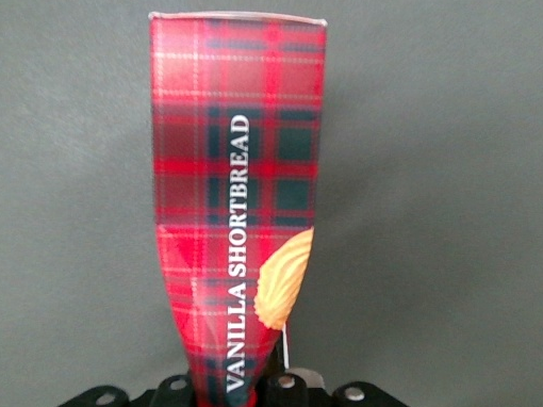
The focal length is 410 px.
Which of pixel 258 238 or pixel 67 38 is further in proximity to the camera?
pixel 67 38

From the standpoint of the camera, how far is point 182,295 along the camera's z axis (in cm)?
10.0

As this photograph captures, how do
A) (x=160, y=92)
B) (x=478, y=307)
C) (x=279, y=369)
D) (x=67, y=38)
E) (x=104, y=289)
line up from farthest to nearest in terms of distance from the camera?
(x=478, y=307) > (x=104, y=289) > (x=67, y=38) > (x=279, y=369) > (x=160, y=92)

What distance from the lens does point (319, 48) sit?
9.1 cm

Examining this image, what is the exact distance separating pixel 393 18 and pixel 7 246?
9.02 inches

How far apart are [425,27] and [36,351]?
269mm

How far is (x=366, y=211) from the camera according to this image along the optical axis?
8.86 inches

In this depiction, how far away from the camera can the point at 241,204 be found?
96 mm

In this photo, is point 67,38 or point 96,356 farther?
point 96,356

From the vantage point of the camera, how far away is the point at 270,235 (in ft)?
0.322

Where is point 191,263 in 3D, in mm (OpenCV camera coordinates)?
(-19, 14, 98)

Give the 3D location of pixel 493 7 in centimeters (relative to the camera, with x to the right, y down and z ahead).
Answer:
(11.3, -9.9, 21.2)

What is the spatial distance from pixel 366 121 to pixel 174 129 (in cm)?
14.5

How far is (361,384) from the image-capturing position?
0.359 ft

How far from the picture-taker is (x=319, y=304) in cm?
23.2

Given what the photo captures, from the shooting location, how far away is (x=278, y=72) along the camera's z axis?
91 millimetres

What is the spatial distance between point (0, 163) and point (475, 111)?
9.68 inches

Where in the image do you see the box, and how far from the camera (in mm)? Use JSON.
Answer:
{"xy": [239, 165], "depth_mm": 95}
